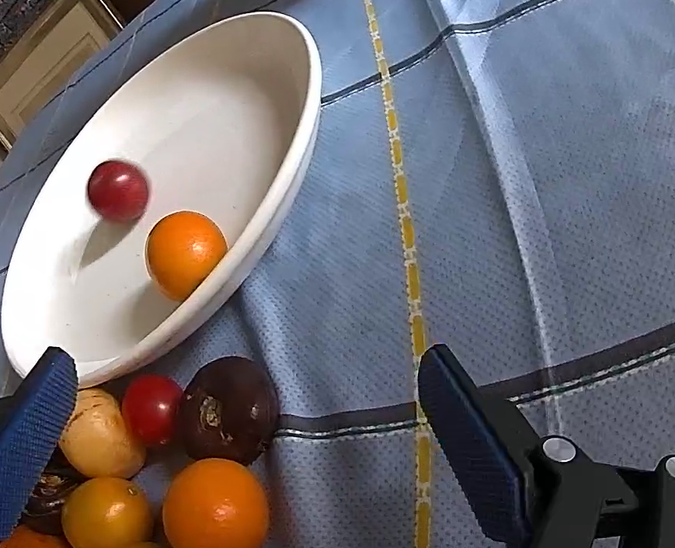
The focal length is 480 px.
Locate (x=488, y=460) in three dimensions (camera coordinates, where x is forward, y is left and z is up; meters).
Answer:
(0.081, -0.029, -0.035)

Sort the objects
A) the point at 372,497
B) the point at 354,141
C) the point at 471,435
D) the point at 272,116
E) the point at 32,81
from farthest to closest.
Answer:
1. the point at 32,81
2. the point at 272,116
3. the point at 354,141
4. the point at 372,497
5. the point at 471,435

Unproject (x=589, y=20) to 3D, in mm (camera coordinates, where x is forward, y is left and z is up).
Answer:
(170, -118, 105)

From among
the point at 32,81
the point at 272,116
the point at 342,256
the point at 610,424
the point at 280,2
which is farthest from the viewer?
the point at 32,81

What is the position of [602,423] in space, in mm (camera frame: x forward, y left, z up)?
(113, -74, -42)

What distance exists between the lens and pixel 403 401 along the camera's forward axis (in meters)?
0.149

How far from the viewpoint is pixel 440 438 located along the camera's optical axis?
0.102m

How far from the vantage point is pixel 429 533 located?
4.85 inches

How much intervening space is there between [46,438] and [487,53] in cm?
21.9

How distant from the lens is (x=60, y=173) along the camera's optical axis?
1.056ft

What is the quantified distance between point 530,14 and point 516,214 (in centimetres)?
11.0

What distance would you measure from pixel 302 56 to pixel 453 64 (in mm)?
74

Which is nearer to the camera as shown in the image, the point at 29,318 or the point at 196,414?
the point at 196,414

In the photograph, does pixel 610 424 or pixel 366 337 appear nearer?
pixel 610 424

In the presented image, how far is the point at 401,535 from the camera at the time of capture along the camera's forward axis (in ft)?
0.415

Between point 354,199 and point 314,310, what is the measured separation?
0.050m

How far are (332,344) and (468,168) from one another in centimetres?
8.3

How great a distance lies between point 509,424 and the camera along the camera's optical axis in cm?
8.5

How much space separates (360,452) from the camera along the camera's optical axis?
0.147 metres

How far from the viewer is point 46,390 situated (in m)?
0.089

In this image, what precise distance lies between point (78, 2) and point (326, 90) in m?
1.133

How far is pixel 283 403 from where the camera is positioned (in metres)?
0.168
